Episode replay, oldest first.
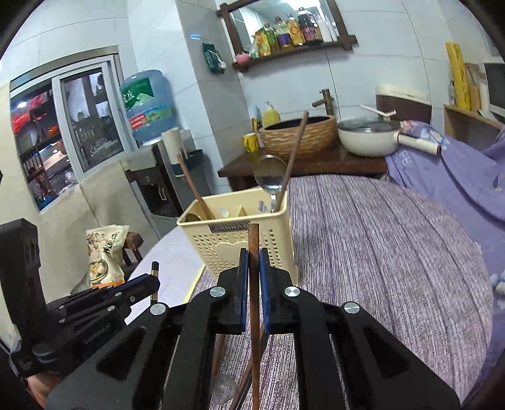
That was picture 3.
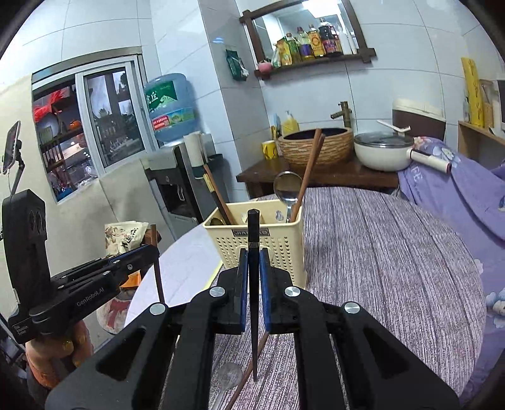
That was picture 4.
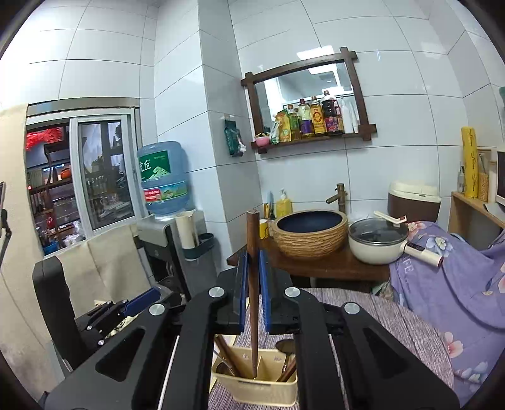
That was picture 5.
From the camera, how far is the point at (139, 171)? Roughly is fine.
1.09 m
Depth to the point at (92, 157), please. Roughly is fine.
0.85 m
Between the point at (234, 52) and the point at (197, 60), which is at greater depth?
the point at (234, 52)
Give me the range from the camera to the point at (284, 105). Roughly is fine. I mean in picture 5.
1.11 m
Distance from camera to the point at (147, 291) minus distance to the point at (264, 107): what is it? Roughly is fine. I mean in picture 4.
-0.83 m
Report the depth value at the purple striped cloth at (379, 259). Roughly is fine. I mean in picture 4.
0.31 m
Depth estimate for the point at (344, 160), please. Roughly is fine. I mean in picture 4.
0.82 m
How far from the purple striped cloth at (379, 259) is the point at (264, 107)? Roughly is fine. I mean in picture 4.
1.19 m
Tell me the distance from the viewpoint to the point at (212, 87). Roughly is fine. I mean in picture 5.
0.92 m
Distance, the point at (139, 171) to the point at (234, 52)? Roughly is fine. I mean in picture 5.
1.07 m
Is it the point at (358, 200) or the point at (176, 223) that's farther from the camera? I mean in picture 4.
the point at (176, 223)
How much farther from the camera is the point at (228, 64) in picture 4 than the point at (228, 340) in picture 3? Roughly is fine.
0.67 m
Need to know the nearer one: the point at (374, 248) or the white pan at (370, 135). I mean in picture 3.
the point at (374, 248)
